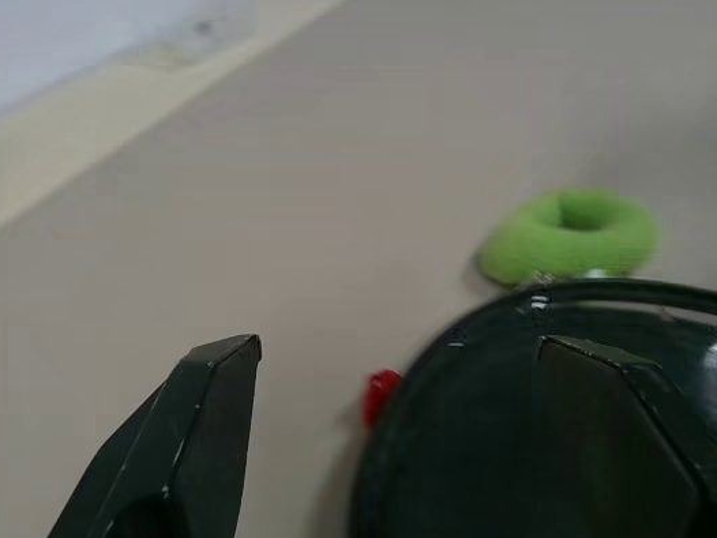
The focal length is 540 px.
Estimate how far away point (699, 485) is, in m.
0.06
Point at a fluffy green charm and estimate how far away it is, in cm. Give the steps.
Position in the image: (570, 233)
Opposite edges: (486, 241), (658, 227)
Span in pixels = √((658 - 486)² + (241 - 227)²) = 173 px
Real span ≈ 7.6 cm
Distance from the camera = focal length · real span / span in pixels = 540 · 7.6 / 173 = 23.7 cm
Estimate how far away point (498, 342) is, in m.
0.21
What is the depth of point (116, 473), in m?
0.06
